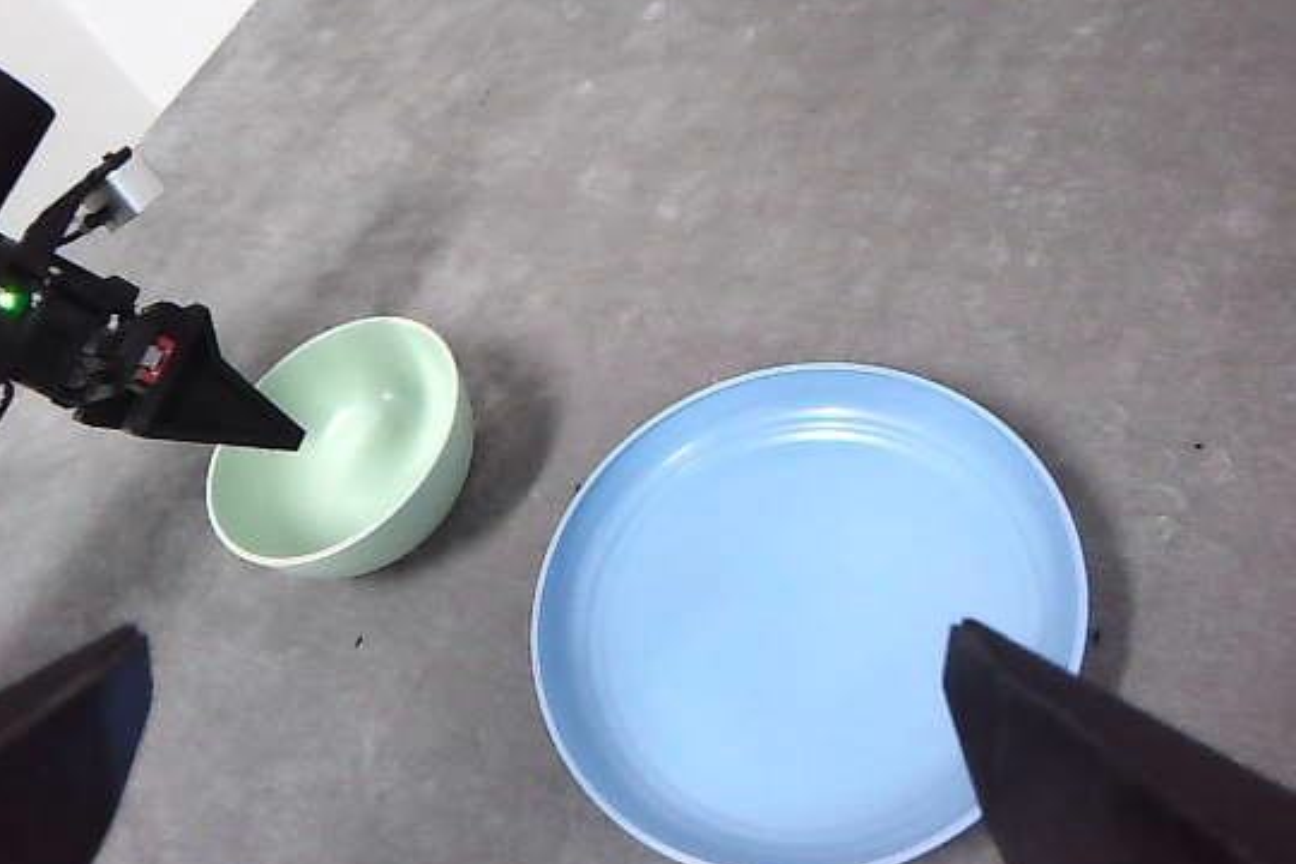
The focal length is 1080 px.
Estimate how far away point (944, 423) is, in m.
0.404
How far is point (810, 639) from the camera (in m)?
0.398
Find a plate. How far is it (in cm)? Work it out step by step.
Pixel: (817, 618)
Opposite edges: (648, 847), (956, 392)
Apparent size = sqrt((956 - 648)^2 + (847 - 392)^2) = 549 px
True size: about 19.6 cm
Depth = focal length * true size / apparent size = 1080 * 19.6 / 549 = 38.6 cm
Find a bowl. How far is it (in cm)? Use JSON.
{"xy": [349, 450], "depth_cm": 54.7}
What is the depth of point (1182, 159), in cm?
44.6
